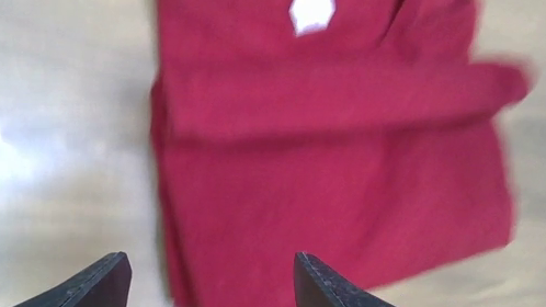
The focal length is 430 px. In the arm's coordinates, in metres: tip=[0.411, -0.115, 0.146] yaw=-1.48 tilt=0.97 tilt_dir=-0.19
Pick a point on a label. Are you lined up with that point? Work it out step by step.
Label: at (314, 8)
Where the gripper would land if it went straight down: (142, 245)
Error right in the picture ≈ 0.117 m
Error up in the picture ≈ 0.164 m
Picture right, in the arm's axes = (cos(yaw), sin(yaw)) = (cos(-1.48), sin(-1.48)) = (0.091, -0.996)
Picture up, in the arm's axes = (-sin(yaw), cos(yaw)) = (0.996, 0.091)
Move = error right × picture right + error up × picture up = 0.117 × (0.091, -0.996) + 0.164 × (0.996, 0.091) = (0.174, -0.102) m
Goal = tip + move = (0.411, -0.115) + (0.174, -0.102) = (0.585, -0.217) m
Distance to move = √(0.174² + (-0.102)²) = 0.202 m
Lined up (within 0.02 m)? 0.202 ≥ 0.02, so no
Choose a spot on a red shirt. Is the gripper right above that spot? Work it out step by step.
Red shirt: at (340, 143)
Where the gripper would land if it went straight down: (142, 245)
Error right in the picture ≈ 0.140 m
Error up in the picture ≈ 0.072 m
Picture right, in the arm's axes = (cos(yaw), sin(yaw)) = (cos(-1.48), sin(-1.48)) = (0.091, -0.996)
Picture up, in the arm's axes = (-sin(yaw), cos(yaw)) = (0.996, 0.091)
Move = error right × picture right + error up × picture up = 0.140 × (0.091, -0.996) + 0.072 × (0.996, 0.091) = (0.084, -0.133) m
Goal = tip + move = (0.411, -0.115) + (0.084, -0.133) = (0.495, -0.248) m
Distance to move = √(0.084² + (-0.133)²) = 0.157 m
Lined up (within 0.02 m)? 0.157 ≥ 0.02, so no
